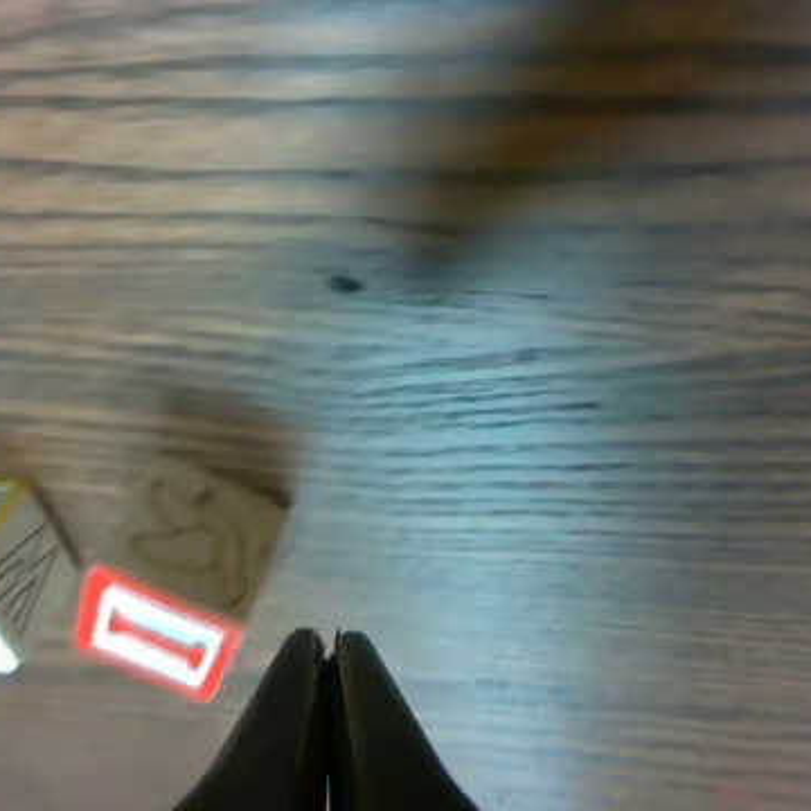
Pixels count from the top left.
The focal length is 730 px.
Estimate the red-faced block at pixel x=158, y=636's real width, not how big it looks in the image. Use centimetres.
2.8 centimetres
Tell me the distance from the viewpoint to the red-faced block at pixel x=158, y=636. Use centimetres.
13.1 centimetres
